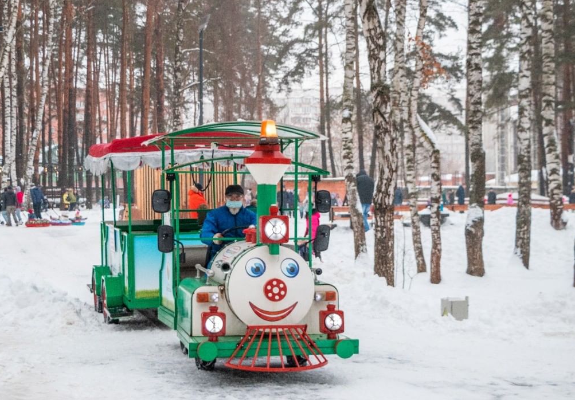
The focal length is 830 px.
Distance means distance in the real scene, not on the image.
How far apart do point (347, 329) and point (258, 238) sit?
412cm

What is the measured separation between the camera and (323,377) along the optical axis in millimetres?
8527

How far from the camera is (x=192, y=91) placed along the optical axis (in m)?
55.0

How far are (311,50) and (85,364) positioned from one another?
37.3 metres

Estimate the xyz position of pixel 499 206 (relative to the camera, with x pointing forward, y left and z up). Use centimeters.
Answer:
(3703, -934, -29)

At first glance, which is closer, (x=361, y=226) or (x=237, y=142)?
(x=237, y=142)

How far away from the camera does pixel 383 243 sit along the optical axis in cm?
1560

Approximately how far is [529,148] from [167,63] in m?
28.2

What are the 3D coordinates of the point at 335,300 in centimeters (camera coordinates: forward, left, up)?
(859, -50, -103)

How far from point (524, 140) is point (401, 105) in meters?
3.10

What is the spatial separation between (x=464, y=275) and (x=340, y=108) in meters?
23.7

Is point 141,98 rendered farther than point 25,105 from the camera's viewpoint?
Yes

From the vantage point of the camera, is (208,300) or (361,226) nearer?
(208,300)

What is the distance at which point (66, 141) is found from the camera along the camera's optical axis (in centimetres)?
4443

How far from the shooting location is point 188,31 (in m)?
38.1

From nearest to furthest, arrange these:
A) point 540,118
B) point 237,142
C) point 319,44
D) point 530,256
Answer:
point 237,142 < point 530,256 < point 540,118 < point 319,44

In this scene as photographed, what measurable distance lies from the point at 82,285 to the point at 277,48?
3266 cm

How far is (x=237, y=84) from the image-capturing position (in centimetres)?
4613

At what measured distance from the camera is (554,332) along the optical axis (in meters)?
12.1

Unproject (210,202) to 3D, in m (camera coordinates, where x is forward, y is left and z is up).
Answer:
(12.81, 1.18, -0.04)

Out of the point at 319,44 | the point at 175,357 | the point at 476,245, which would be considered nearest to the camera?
the point at 175,357

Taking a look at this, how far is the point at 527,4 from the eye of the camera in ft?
61.4

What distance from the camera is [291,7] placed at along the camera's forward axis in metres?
42.0
